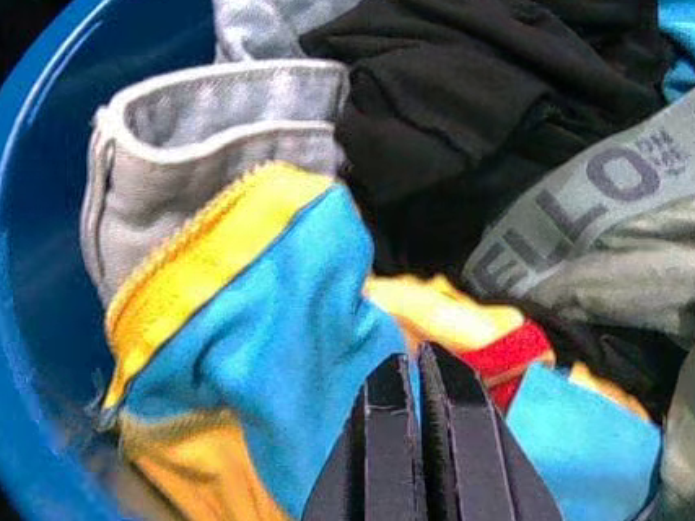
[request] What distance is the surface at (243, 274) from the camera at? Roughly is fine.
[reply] The depth is 6 in.
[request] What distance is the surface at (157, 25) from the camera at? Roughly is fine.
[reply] The depth is 10 in.
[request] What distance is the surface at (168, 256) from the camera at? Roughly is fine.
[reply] The depth is 6 in.
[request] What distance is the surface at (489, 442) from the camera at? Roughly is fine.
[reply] The depth is 3 in.
